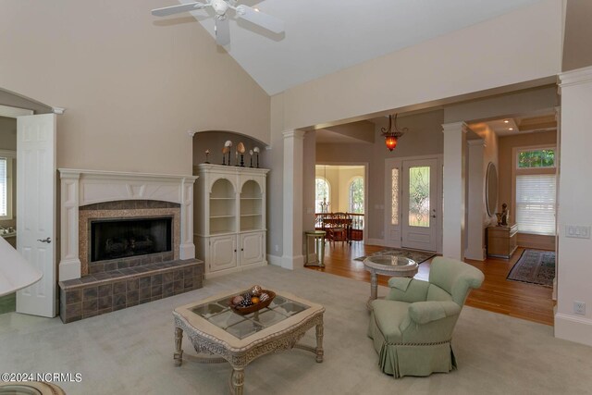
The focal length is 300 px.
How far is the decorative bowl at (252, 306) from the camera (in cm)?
247.7
